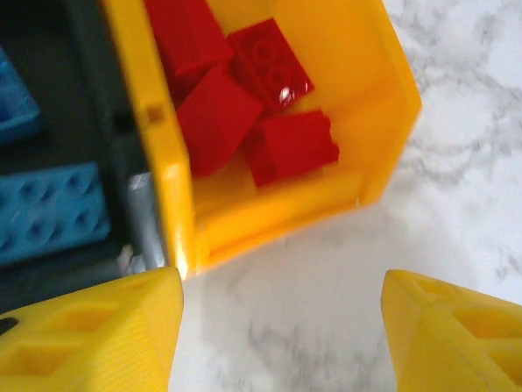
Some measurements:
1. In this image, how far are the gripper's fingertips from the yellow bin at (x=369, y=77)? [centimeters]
about 11.6 cm
